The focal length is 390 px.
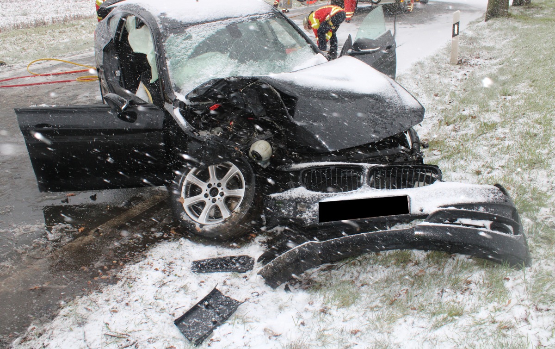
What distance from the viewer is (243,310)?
8.51ft

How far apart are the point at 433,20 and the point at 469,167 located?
1162 cm

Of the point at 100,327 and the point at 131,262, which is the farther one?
the point at 131,262

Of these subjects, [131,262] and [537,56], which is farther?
[537,56]

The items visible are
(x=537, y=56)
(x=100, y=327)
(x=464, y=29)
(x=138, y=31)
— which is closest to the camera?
(x=100, y=327)

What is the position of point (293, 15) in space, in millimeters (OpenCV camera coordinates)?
(642, -6226, 15328)

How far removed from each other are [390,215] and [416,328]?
0.69 metres

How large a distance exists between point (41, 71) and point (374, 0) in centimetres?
1119

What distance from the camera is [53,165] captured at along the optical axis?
3400mm

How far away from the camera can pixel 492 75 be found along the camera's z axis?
7062 millimetres

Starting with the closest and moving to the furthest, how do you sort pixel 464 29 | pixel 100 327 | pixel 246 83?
pixel 100 327
pixel 246 83
pixel 464 29

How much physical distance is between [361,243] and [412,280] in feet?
2.27

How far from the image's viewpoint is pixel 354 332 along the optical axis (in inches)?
92.5

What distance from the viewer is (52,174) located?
3.44 m

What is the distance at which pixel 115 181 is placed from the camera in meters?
3.44

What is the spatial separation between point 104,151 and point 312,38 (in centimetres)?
979

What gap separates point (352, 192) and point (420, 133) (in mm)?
3148

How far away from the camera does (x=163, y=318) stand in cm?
258

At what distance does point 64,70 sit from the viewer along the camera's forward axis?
9.37 meters

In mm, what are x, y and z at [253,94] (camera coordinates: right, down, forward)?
(-186, -628, 3070)

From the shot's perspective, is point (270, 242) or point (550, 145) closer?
point (270, 242)

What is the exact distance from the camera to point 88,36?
14.6 metres

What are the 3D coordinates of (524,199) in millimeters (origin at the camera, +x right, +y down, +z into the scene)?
(2107, 215, 3350)
